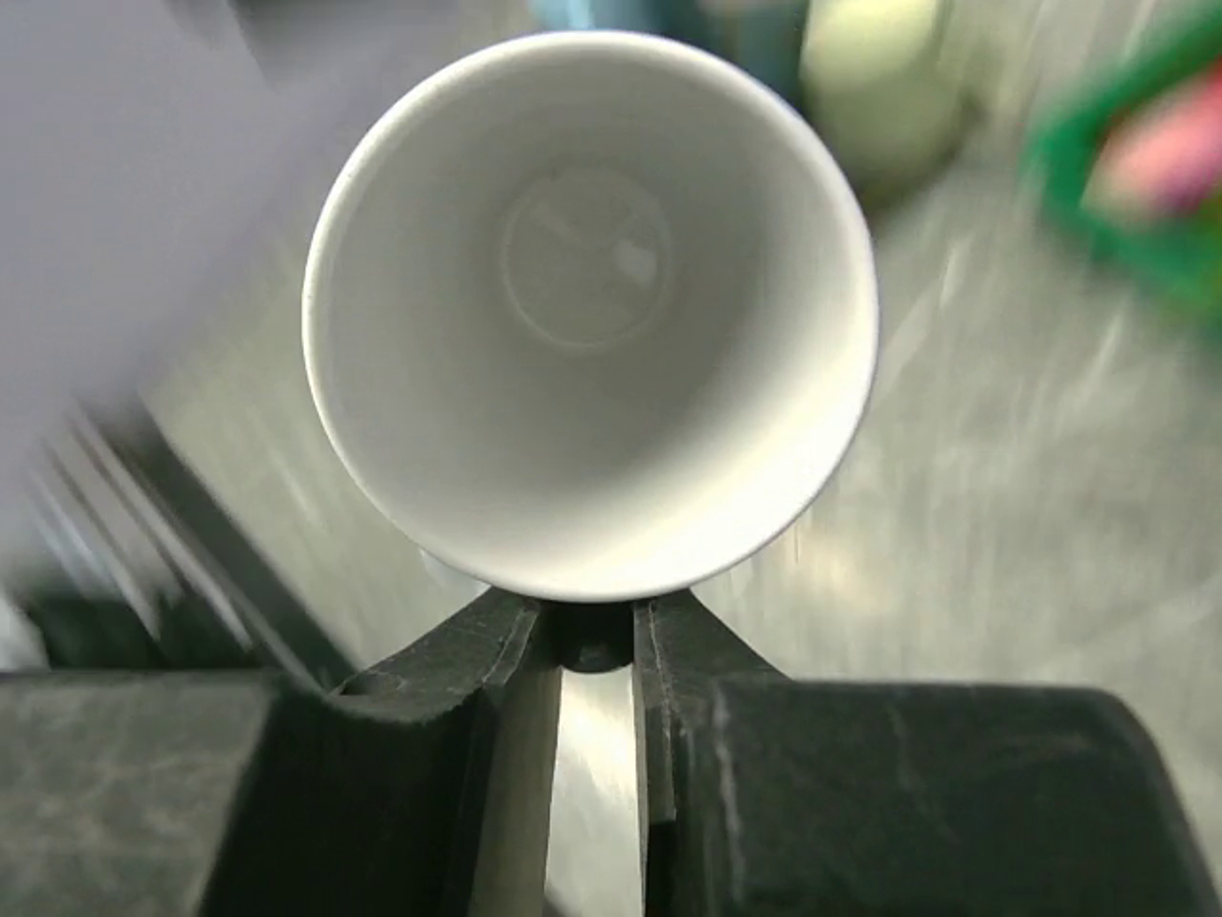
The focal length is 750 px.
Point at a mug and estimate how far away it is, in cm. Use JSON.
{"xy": [592, 300], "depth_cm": 15.8}
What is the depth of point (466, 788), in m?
0.06
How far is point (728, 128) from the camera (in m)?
0.09
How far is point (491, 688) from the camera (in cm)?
7.3
